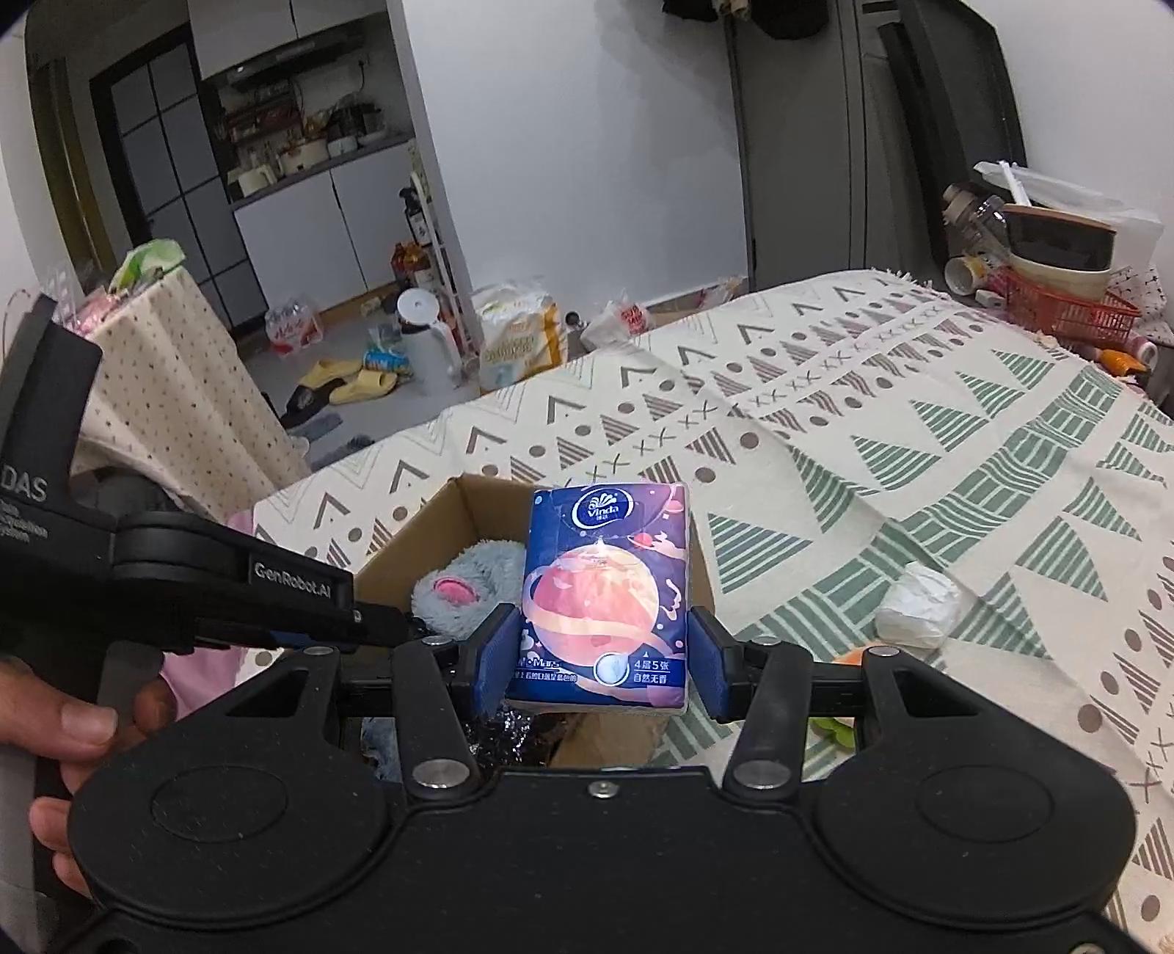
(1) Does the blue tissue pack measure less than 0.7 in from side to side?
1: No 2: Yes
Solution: 1
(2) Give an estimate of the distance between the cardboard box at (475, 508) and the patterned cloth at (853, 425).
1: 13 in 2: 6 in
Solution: 1
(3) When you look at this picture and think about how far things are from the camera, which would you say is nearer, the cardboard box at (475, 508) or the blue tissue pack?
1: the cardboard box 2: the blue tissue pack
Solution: 2
